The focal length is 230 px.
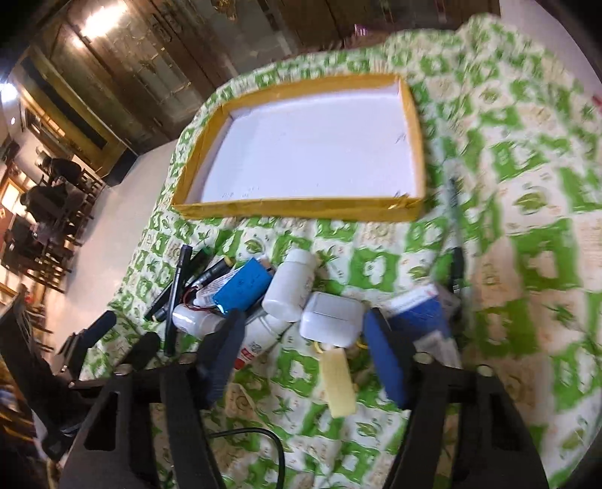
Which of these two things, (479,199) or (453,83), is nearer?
(479,199)

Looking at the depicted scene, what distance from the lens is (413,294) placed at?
121mm

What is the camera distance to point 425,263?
186mm

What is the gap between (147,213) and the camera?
1355mm

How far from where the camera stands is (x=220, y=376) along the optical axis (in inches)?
3.04

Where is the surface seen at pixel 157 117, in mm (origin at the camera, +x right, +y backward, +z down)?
(-1270, -1459, -1196)

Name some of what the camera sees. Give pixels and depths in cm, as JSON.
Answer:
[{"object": "markers", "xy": [176, 289], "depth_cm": 24.8}, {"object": "tray", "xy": [301, 209], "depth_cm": 22.8}, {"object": "battery pack", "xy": [245, 285], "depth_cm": 23.1}, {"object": "white rounded case", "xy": [331, 320], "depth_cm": 17.3}, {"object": "sponge", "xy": [338, 380], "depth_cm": 13.0}, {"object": "white bottle", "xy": [289, 285], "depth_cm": 18.6}]

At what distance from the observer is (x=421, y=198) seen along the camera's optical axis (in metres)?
0.17

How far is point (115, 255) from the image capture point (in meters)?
1.36

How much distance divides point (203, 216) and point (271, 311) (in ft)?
0.59

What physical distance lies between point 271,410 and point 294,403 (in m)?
0.03

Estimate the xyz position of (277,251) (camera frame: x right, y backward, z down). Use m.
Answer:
(-0.027, -0.252, -0.003)

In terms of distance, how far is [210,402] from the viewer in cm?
6.6

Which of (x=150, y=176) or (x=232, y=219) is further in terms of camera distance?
(x=150, y=176)

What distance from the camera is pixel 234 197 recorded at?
297 mm

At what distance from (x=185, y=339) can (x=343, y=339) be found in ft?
0.64

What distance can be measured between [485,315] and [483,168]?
0.11 meters

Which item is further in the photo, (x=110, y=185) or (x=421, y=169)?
(x=110, y=185)
